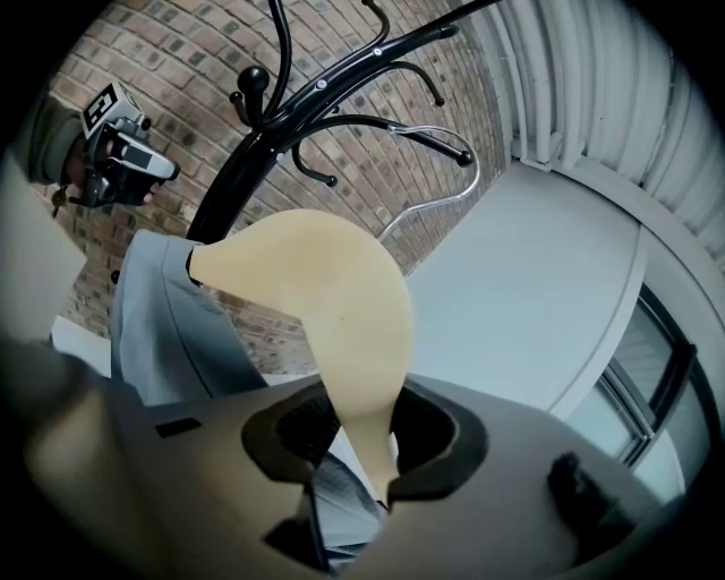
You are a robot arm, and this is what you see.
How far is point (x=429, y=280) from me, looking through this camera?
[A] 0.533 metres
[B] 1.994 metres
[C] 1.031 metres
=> C
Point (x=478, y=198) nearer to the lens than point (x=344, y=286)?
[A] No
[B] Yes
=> A
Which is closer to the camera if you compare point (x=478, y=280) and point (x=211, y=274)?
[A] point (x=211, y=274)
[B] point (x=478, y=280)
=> A
